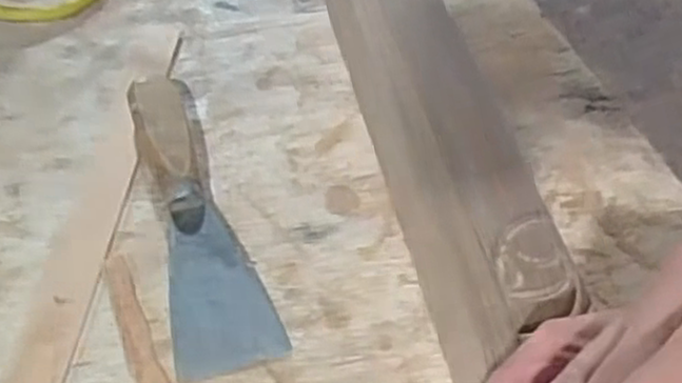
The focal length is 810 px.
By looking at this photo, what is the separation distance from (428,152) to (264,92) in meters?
0.121

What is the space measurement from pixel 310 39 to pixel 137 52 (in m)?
0.099

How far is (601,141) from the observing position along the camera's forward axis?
423 millimetres

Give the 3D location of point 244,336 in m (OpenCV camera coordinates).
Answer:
(-0.040, 0.060, 0.334)

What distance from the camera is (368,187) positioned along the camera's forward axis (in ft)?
1.296

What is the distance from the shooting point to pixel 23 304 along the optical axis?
0.342m

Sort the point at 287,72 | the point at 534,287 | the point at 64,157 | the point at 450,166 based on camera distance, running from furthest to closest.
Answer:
1. the point at 287,72
2. the point at 64,157
3. the point at 450,166
4. the point at 534,287

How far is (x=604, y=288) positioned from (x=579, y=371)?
143 mm

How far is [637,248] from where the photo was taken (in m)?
0.374

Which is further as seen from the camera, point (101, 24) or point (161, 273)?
point (101, 24)

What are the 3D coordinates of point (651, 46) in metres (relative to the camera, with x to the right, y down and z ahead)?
(0.750, -0.349, 1.977)

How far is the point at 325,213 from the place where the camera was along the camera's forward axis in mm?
383

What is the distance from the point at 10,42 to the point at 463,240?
0.298 meters

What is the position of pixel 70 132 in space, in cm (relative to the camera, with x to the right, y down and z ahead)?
(-14.0, -3.1, 41.5)

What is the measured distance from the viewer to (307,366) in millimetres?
328

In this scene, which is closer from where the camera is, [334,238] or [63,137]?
[334,238]

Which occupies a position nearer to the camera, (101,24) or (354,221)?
(354,221)

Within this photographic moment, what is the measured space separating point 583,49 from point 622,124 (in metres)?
1.603

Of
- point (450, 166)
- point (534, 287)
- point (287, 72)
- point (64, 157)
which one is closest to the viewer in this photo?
point (534, 287)

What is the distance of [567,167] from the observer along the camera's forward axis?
0.409 meters

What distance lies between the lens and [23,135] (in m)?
0.413

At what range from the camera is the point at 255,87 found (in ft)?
1.448

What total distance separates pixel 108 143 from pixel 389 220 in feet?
0.487
